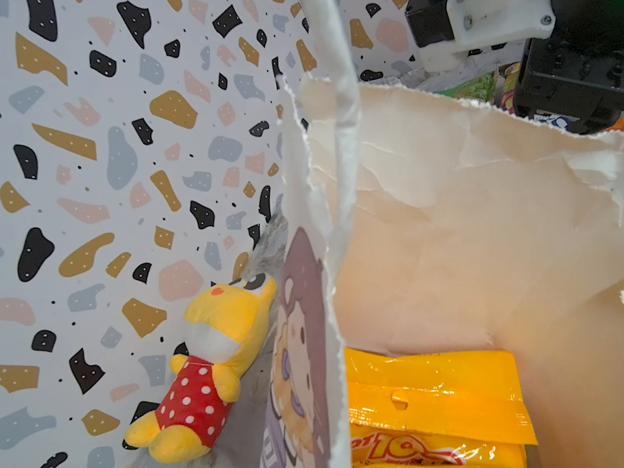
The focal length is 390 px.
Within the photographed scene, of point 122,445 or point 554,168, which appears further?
point 122,445

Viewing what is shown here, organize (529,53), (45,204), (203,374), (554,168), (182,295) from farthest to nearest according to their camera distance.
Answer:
(182,295)
(45,204)
(203,374)
(529,53)
(554,168)

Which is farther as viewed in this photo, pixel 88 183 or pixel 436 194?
pixel 88 183

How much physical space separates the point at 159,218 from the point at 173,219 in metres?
0.019

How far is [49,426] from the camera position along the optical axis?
0.422 meters

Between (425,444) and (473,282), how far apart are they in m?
0.080

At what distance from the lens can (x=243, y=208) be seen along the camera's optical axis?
629 mm

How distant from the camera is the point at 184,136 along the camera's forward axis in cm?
56.1

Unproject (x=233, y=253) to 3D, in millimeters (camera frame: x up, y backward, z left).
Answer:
(-32, -611, 116)

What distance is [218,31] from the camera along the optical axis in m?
0.606

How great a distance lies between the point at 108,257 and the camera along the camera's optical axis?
18.91 inches

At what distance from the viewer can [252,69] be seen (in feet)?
2.132

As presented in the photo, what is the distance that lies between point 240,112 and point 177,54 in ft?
0.349

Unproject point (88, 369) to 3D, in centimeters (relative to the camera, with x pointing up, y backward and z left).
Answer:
(-14.7, -45.4, 25.0)

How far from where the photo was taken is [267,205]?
2.177ft

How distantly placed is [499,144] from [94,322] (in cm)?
46.7

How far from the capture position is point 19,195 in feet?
1.390

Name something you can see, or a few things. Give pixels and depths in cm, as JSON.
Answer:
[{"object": "white paper bag", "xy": [501, 217], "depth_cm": 16.0}]
